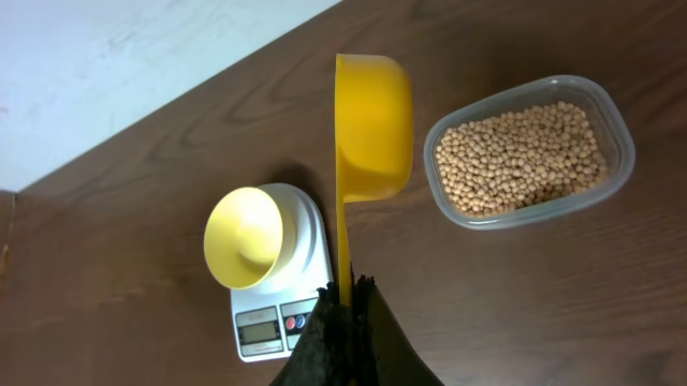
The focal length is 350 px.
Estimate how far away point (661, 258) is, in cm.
30.2
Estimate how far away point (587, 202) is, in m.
0.279
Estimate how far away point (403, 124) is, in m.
0.109
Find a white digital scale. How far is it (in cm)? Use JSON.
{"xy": [273, 306], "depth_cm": 44.0}
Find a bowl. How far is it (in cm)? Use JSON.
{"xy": [571, 89], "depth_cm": 30.4}
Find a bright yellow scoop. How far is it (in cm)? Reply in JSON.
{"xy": [373, 101], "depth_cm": 10.7}
